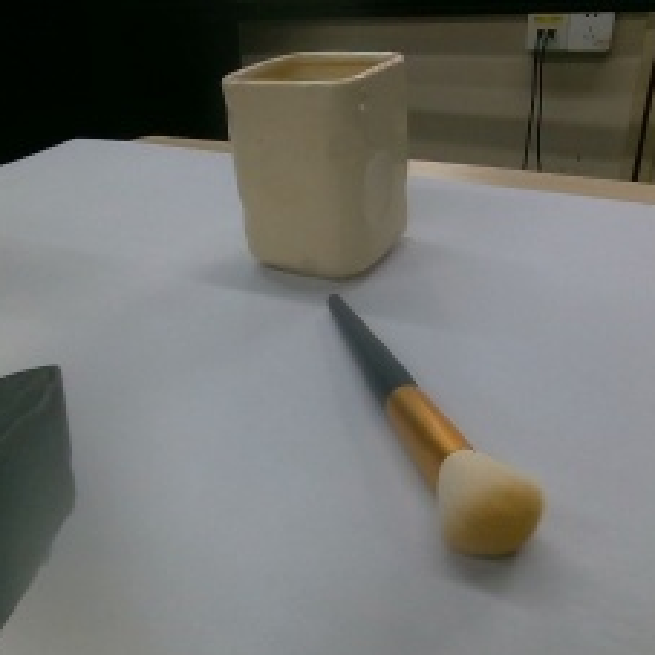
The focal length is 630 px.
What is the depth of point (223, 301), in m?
0.351
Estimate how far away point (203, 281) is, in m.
0.374
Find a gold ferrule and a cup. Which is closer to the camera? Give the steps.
Gold ferrule: pixel (431, 437), depth ~ 22.0 cm
Cup: pixel (315, 105), depth ~ 30.0 cm
Compare the depths: 22.0 < 30.0
Closer to the camera: gold ferrule
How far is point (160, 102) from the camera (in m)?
1.283
